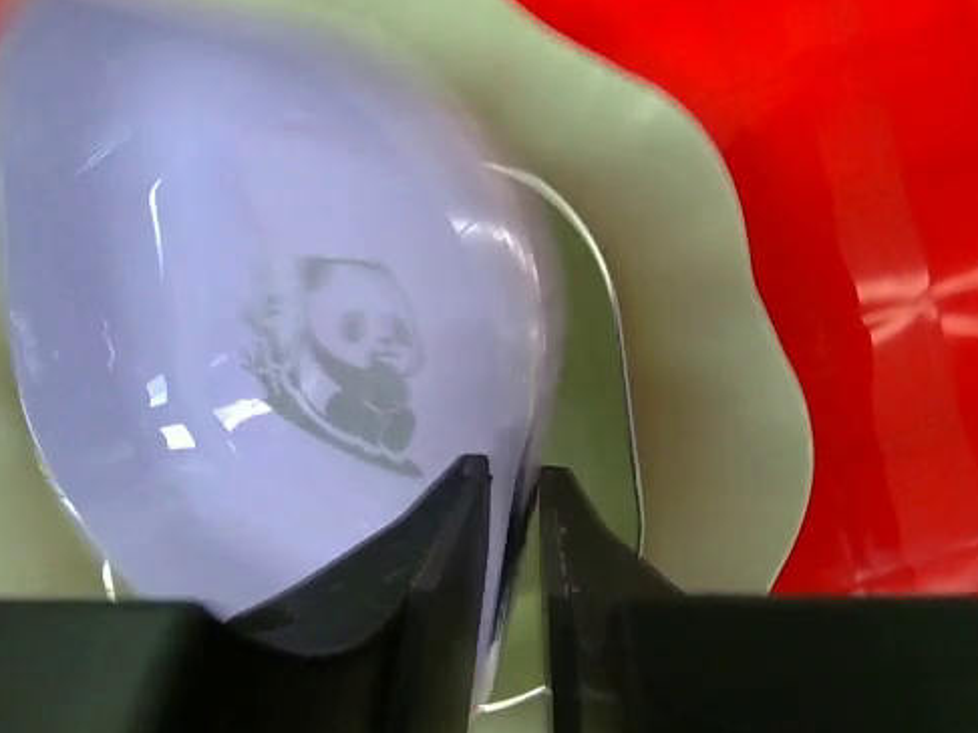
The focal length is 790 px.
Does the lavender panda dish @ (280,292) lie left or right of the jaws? left
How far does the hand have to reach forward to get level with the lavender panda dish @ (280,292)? approximately 1.8 inches
